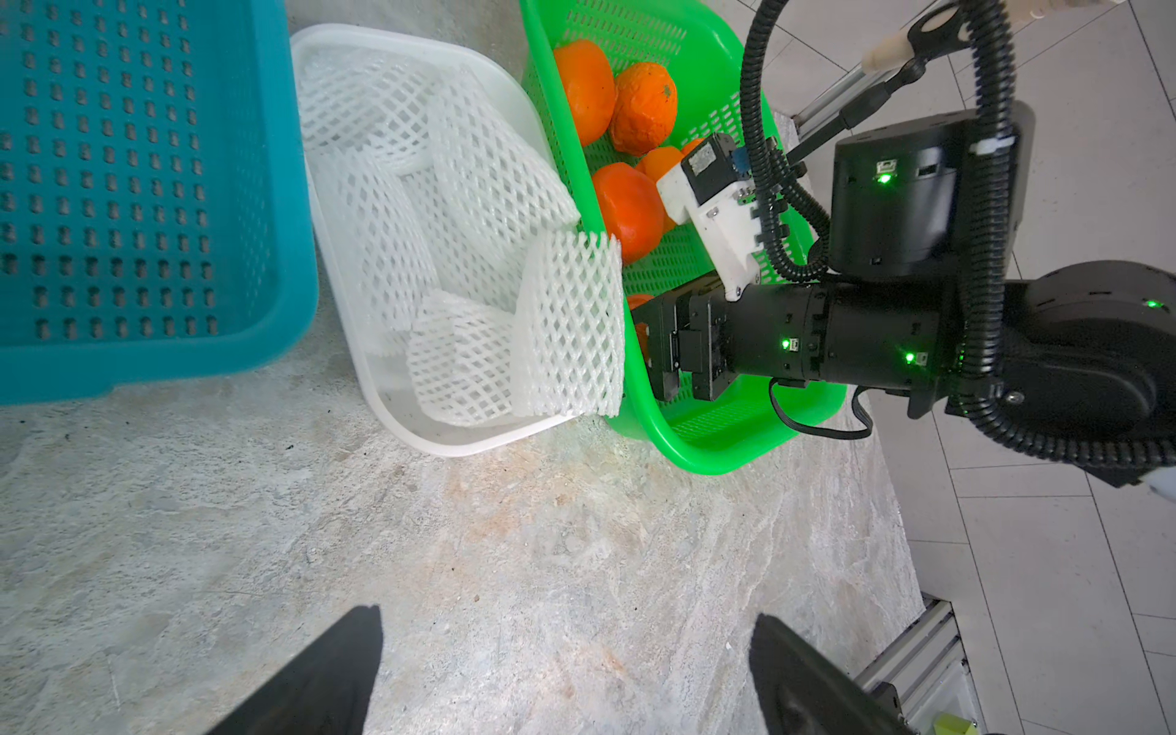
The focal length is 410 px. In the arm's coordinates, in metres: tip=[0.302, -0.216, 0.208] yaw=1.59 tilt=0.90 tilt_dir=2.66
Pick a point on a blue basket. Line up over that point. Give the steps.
Blue basket: at (161, 277)
Going straight down, the gripper lands at: (410, 555)
Error right in the image ~ -0.142 m
Error up in the image ~ 0.139 m
Image right, in the arm's axes = (cos(yaw), sin(yaw)) = (cos(1.59), sin(1.59)) = (-0.019, 1.000)
Image up, in the arm's axes = (-sin(yaw), cos(yaw)) = (-1.000, -0.019)
Move = error right * image right + error up * image up = -0.142 * (-0.019, 1.000) + 0.139 * (-1.000, -0.019) = (-0.136, -0.145) m
Goal = tip + move = (0.302, -0.216) + (-0.136, -0.145) = (0.166, -0.361) m
Length of the move = sqrt((-0.136)**2 + (-0.145)**2) = 0.199 m
Lined up before moving (within 0.02 m)? 0.199 >= 0.02, so no
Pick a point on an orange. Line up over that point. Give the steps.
Orange: at (582, 62)
Going straight down, the gripper lands at: (410, 555)
Error right in the image ~ 0.079 m
Error up in the image ~ 0.343 m
Image right, in the arm's axes = (cos(yaw), sin(yaw)) = (cos(1.59), sin(1.59)) = (-0.019, 1.000)
Image up, in the arm's axes = (-sin(yaw), cos(yaw)) = (-1.000, -0.019)
Move = error right * image right + error up * image up = 0.079 * (-0.019, 1.000) + 0.343 * (-1.000, -0.019) = (-0.345, 0.072) m
Goal = tip + move = (0.302, -0.216) + (-0.345, 0.072) = (-0.043, -0.144) m
Length of the move = sqrt((-0.345)**2 + 0.072**2) = 0.352 m
Lined up before moving (within 0.02 m)? 0.352 >= 0.02, so no
